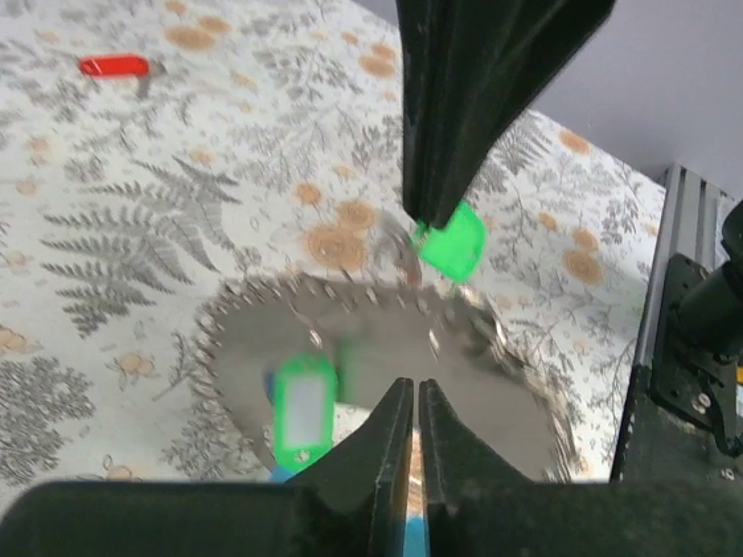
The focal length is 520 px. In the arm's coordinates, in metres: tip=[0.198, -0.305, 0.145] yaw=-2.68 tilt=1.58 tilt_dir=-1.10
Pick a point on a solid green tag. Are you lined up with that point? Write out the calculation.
Solid green tag: at (454, 248)
Spot straight below the gripper: (318, 536)
Error right in the image ≈ 0.003 m
Error up in the image ≈ 0.032 m
Image right, in the arm's axes = (cos(yaw), sin(yaw)) = (cos(-2.68), sin(-2.68)) = (-0.895, -0.445)
Image up, in the arm's axes = (-sin(yaw), cos(yaw)) = (0.445, -0.895)
Move = error right * image right + error up * image up = 0.003 * (-0.895, -0.445) + 0.032 * (0.445, -0.895) = (0.012, -0.030) m
Target = tip + move = (0.198, -0.305) + (0.012, -0.030) = (0.210, -0.335) m
Distance to move = sqrt(0.012^2 + (-0.030)^2) = 0.032 m
Lined up (within 0.02 m)? 0.032 >= 0.02, so no
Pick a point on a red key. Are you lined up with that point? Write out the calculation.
Red key: at (110, 65)
Spot straight below the gripper: (318, 536)
Error right in the image ≈ -0.209 m
Error up in the image ≈ 0.326 m
Image right, in the arm's axes = (cos(yaw), sin(yaw)) = (cos(-2.68), sin(-2.68)) = (-0.895, -0.445)
Image up, in the arm's axes = (-sin(yaw), cos(yaw)) = (0.445, -0.895)
Move = error right * image right + error up * image up = -0.209 * (-0.895, -0.445) + 0.326 * (0.445, -0.895) = (0.332, -0.199) m
Target = tip + move = (0.198, -0.305) + (0.332, -0.199) = (0.530, -0.504) m
Distance to move = sqrt(0.332^2 + (-0.199)^2) = 0.387 m
Lined up (within 0.02 m)? 0.387 >= 0.02, so no
